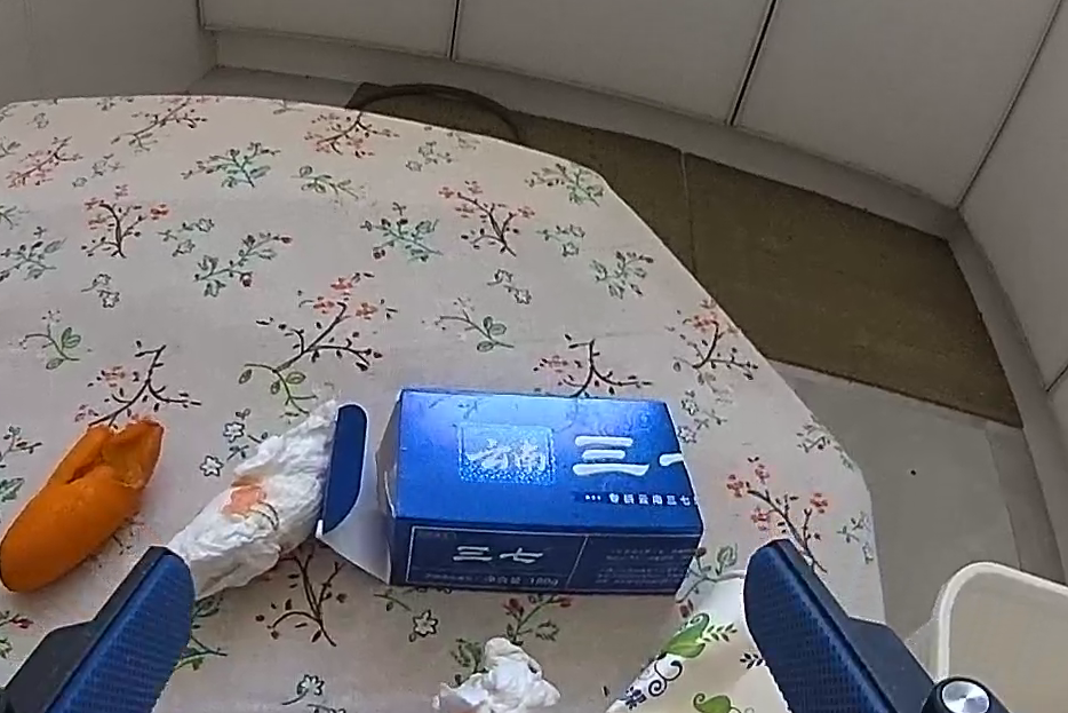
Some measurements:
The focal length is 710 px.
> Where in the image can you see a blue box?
(541, 508)
